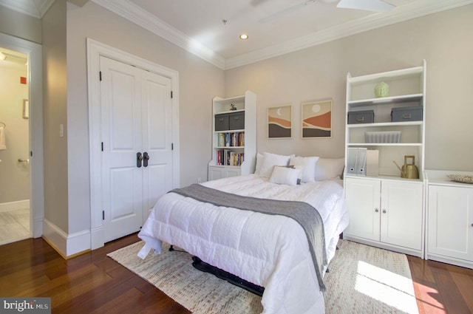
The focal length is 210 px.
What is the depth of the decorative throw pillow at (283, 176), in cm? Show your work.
Opposite edges: (270, 176), (300, 179)
Real size ≈ 37.9 cm
Size in pixels = sqrt((300 - 270)^2 + (179 - 176)^2) = 30 px
Distance = focal length * real size / size in pixels = 210 * 37.9 / 30 = 265.3 cm
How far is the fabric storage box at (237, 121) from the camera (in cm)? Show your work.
Opposite edges: (236, 112), (236, 130)
Real size ≈ 31.1 cm
Size in pixels = 130 - 112 = 18 px
Distance = focal length * real size / size in pixels = 210 * 31.1 / 18 = 362.8 cm
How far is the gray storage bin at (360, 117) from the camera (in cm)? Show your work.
Opposite edges: (347, 117), (374, 116)
Real size ≈ 33.0 cm
Size in pixels = sqrt((374 - 347)^2 + (117 - 116)^2) = 27 px
Distance = focal length * real size / size in pixels = 210 * 33.0 / 27 = 256.7 cm
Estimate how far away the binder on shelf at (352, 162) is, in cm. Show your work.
Opposite edges: (353, 147), (350, 174)
Real size ≈ 34.0 cm
Size in pixels = sqrt((353 - 350)^2 + (174 - 147)^2) = 27 px
Distance = focal length * real size / size in pixels = 210 * 34.0 / 27 = 264.4 cm
